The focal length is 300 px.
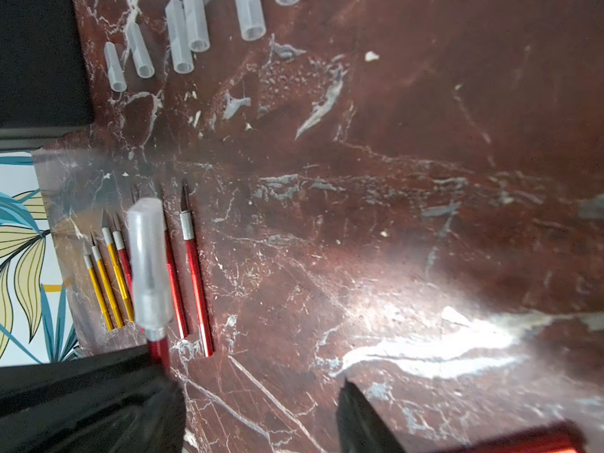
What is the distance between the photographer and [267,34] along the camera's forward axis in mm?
152

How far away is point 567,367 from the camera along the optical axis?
11.2 cm

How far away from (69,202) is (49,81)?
23.6 cm

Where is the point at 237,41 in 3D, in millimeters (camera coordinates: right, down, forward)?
(-37, -96, 165)

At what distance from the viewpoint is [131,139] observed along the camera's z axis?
0.874 feet

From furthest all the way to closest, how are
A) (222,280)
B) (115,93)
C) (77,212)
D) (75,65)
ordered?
1. (77,212)
2. (75,65)
3. (115,93)
4. (222,280)

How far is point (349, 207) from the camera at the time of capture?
0.480 ft

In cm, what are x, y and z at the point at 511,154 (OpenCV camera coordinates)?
(6.6, -2.1, 10.8)

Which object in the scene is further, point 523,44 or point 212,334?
point 212,334

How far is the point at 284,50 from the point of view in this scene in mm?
148

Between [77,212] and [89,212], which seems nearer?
[89,212]

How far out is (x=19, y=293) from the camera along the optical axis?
58.1 cm

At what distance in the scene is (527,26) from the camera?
0.100 meters

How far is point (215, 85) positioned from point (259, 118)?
4.2 centimetres

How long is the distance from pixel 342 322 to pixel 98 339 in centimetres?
52.1

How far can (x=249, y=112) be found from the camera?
0.559 ft

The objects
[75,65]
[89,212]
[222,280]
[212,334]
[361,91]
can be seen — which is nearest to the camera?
[361,91]

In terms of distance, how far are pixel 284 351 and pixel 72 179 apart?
41.7cm

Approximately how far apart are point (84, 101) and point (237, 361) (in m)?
0.300

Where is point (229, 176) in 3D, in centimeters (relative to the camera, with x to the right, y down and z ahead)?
(-4.9, -3.0, 19.2)

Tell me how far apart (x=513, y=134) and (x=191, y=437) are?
1.212 ft

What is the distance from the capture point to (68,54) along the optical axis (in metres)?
0.283

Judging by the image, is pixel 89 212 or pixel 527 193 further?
pixel 89 212
